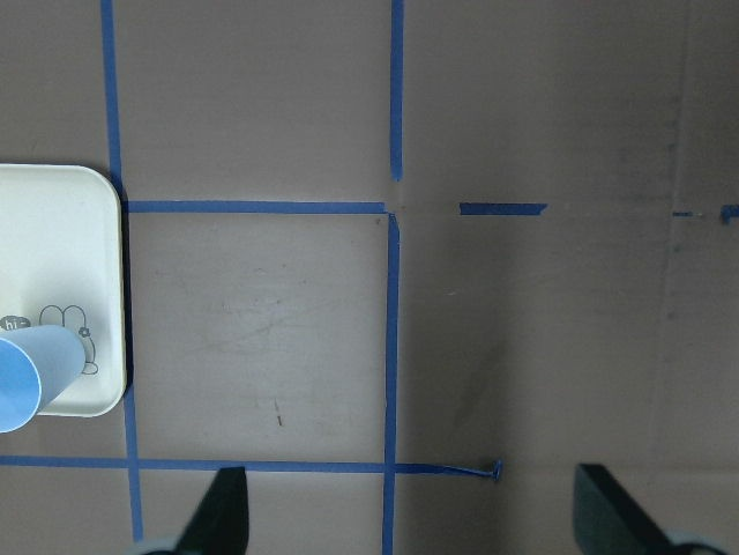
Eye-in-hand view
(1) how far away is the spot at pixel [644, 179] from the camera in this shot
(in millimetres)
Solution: About 453 mm
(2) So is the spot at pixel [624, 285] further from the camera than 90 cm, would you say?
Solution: No
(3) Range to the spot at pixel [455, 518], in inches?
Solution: About 19.8 in
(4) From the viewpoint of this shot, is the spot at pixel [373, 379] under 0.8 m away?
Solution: Yes
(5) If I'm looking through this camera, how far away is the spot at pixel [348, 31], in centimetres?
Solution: About 43.8 cm
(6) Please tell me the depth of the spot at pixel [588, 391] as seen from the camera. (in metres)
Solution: About 0.482 m
